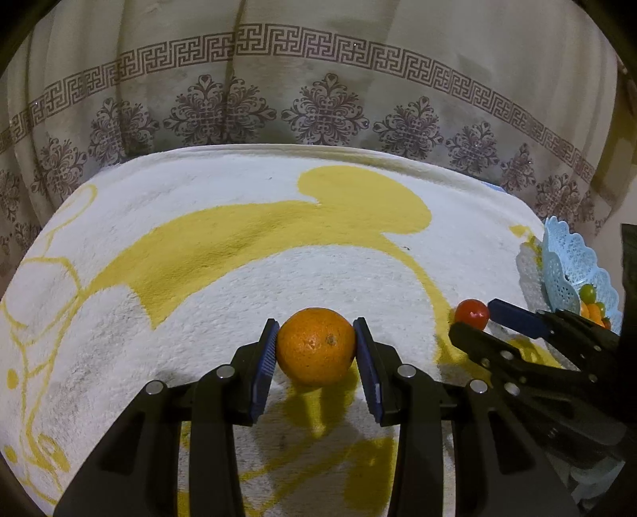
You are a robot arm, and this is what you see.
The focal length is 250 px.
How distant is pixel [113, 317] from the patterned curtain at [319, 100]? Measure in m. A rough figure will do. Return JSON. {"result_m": 0.37}
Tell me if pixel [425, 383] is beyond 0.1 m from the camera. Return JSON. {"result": false}
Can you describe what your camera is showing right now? An orange fruit sits between two black gripper fingers over a white and yellow cloth, with another black gripper holding a small red fruit or tomato near a light blue basket on the right and a patterned curtain behind.
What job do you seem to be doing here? I seem to be picking up small fruits or vegetables, probably to put them in the basket.
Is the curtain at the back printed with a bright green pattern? No, the pattern on the curtain is a muted purplish-brown.
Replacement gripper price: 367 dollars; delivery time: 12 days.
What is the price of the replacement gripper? The replacement gripper costs 367 dollars.
